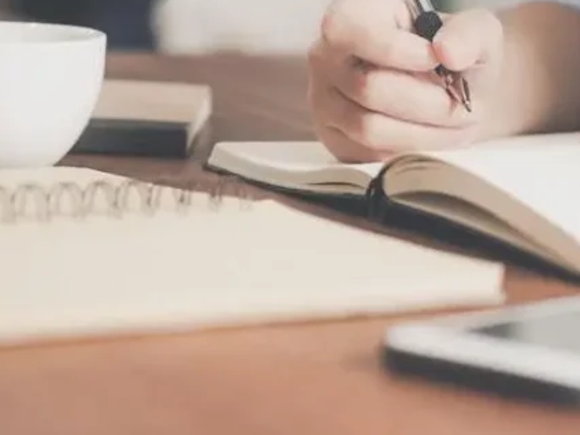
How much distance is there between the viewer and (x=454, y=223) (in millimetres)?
664

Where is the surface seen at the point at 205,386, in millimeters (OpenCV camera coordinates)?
(-23, 48, 449)

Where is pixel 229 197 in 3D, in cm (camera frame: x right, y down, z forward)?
(-3, -1, 68)

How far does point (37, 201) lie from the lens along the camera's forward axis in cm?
65

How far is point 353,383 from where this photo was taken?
0.45m

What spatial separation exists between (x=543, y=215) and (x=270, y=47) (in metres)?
1.91

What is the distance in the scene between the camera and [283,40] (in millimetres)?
2504

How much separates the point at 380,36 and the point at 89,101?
0.15m

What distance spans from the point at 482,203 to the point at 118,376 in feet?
0.75

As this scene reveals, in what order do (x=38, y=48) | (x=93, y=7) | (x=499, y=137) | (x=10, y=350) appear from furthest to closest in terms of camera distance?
1. (x=93, y=7)
2. (x=499, y=137)
3. (x=38, y=48)
4. (x=10, y=350)

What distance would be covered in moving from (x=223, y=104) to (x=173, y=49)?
139 centimetres

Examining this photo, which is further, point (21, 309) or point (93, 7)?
point (93, 7)

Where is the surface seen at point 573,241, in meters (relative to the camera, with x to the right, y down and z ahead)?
(0.11, 0.01, 0.58)

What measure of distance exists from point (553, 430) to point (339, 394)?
7cm

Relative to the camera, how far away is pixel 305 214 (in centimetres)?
67

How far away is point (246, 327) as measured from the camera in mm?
514

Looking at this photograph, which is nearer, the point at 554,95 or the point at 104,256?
the point at 104,256

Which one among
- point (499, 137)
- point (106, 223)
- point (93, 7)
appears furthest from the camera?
point (93, 7)

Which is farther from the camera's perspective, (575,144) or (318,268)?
(575,144)

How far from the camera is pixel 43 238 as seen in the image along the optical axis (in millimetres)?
584

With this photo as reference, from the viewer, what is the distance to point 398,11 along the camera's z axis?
85 centimetres

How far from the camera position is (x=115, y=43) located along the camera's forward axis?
158 inches

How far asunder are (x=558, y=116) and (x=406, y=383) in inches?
22.8
